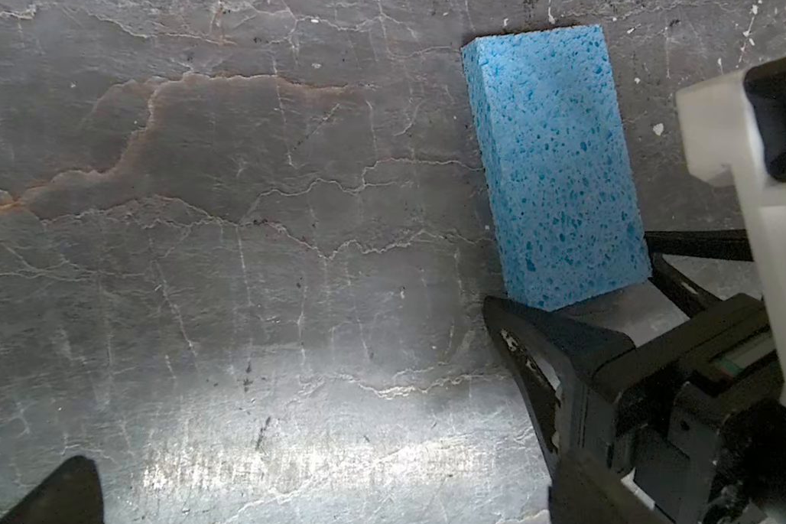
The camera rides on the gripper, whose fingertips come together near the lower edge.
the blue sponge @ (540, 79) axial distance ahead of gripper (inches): 6.8
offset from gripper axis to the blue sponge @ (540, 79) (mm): right: 98, up: 28
